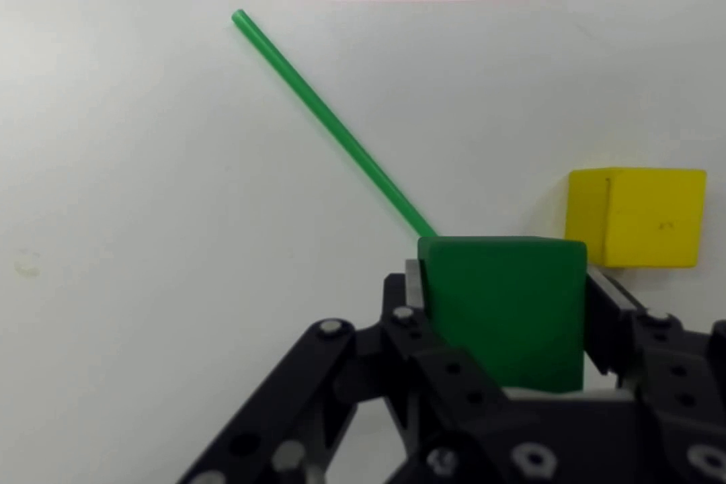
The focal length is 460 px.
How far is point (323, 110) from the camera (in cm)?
25.7
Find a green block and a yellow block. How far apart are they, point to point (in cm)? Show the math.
Green block: pixel (505, 281), depth ≈ 14.9 cm
Yellow block: pixel (634, 206), depth ≈ 22.7 cm
Difference across the image ≈ 8.6 cm
Depth difference = 22.7 − 14.9 = 7.8 cm
Total distance = √(difference across the image² + depth difference²) = √(8.6² + 7.8²) = 11.6 cm
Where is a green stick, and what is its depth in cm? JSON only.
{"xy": [245, 24], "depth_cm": 24.7}
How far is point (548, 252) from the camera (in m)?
0.149
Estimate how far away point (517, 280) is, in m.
0.149
